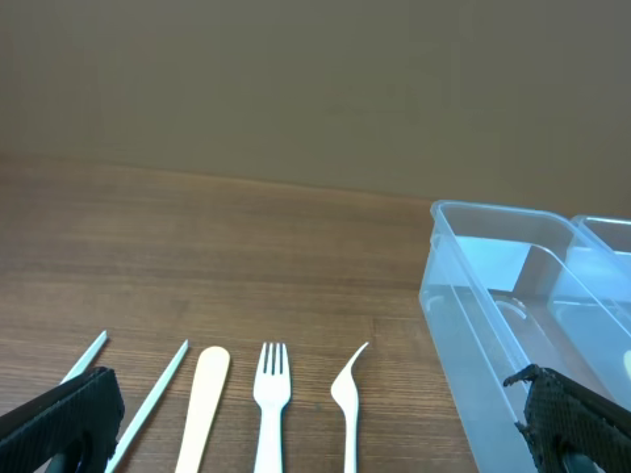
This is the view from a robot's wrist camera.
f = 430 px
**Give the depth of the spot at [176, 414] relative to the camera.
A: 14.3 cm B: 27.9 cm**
B

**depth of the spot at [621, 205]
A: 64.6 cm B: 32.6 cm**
A

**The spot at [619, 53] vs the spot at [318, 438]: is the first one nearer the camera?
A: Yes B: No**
B

